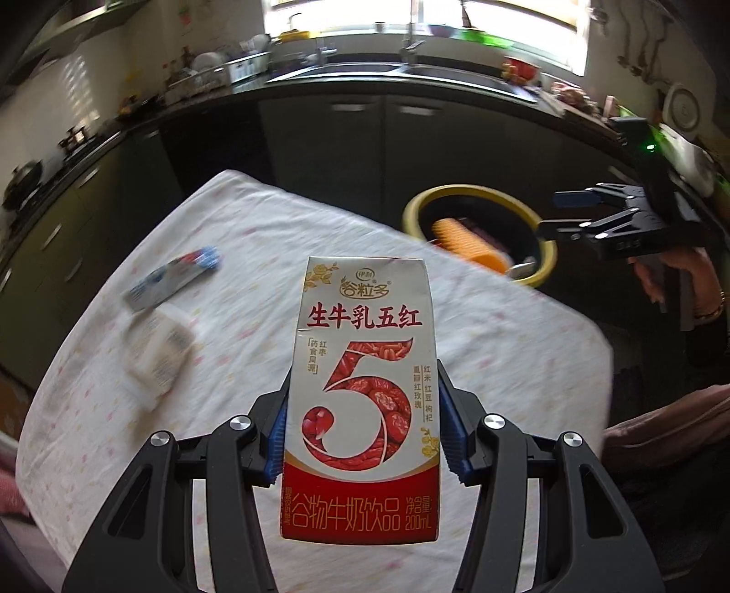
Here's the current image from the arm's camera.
Input: Please determine how far apart the spot at (156,436) and the spot at (387,483) are. I need it in cm. Digits only.
Output: 7.1
Input: Estimate the camera's range to the spot at (469,509). I need it in cm. Digits only.
Output: 14.6
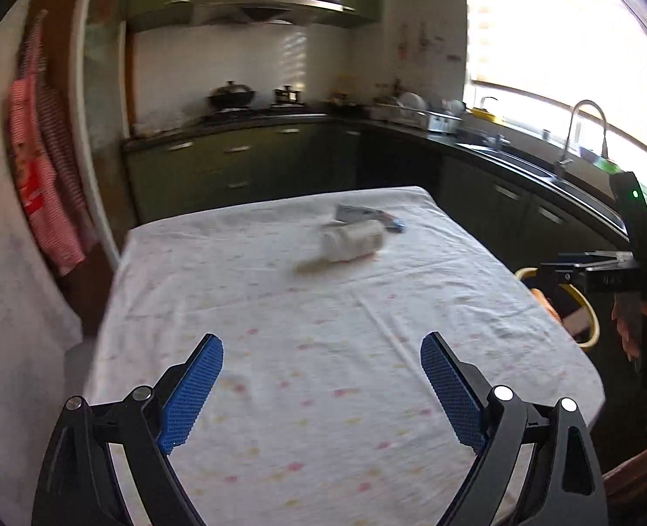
Input: Please determine how far apart the spot at (152,416) and the spot at (118,271) are. I need it in cm. Digits only.
Output: 37.3
Input: Estimate the camera's range to the spot at (152,416). I need it in cm. Digits only.
Output: 5.9
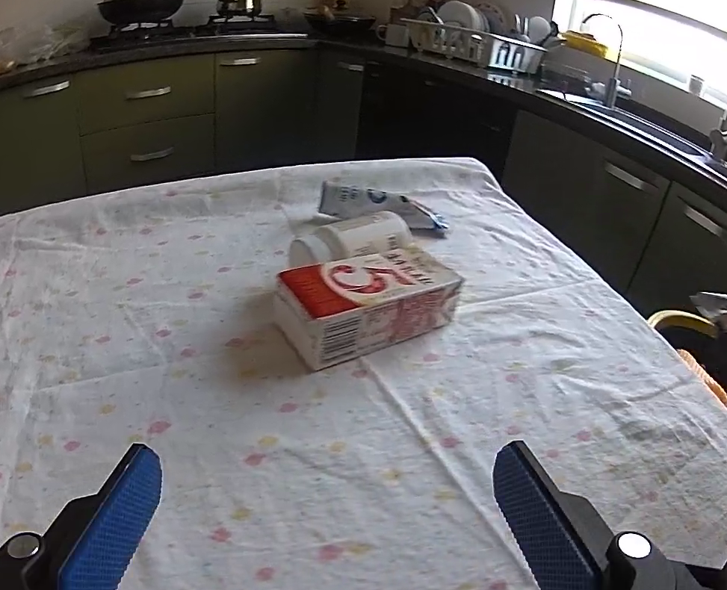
Input: Please determine how far apart the spot at (666,98) and the spot at (193,183) are. I need it in cm. Digits only.
Output: 138.8
Input: Estimate the camera's range to the spot at (412,551). I need it in cm. Digits only.
Output: 18.2
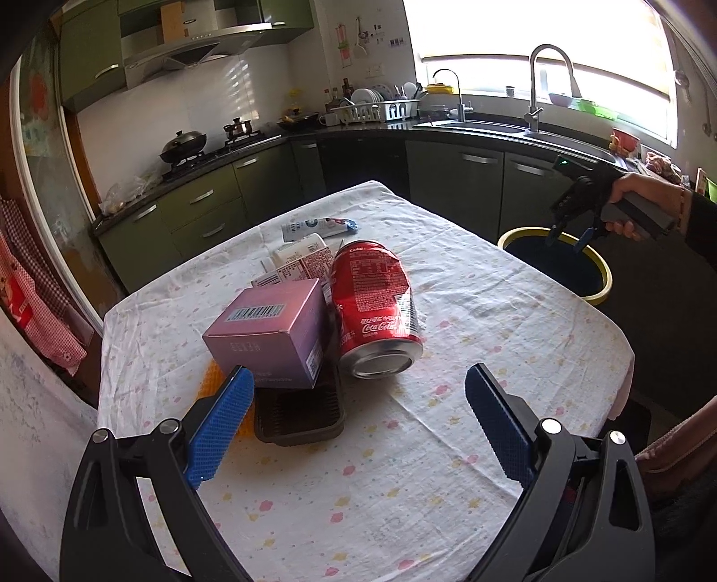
Input: Please determine how far apart the spot at (416,141) and the spot at (149,160) are. I need it in cm. Digits only.
Output: 168.8
Input: Estimate the camera's range to the spot at (451,359). I need it in cm. Digits only.
Output: 23.3
